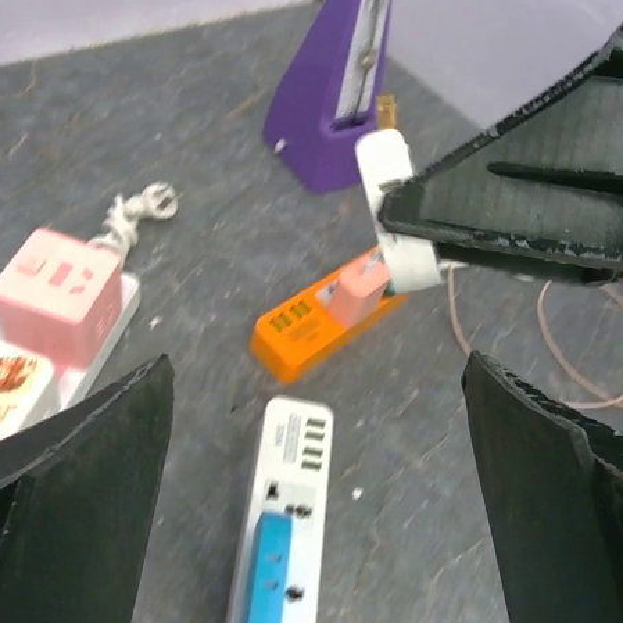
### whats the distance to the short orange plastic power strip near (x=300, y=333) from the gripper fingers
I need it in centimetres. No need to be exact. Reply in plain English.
The short orange plastic power strip near (x=300, y=333) is 32 centimetres away.

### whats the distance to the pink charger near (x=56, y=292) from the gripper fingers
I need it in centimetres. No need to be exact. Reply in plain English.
The pink charger near (x=56, y=292) is 27 centimetres away.

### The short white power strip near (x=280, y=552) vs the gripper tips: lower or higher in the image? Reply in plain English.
In the image, the short white power strip near (x=280, y=552) appears lower than the gripper tips.

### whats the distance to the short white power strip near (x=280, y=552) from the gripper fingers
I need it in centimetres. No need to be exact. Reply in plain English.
The short white power strip near (x=280, y=552) is 19 centimetres away.

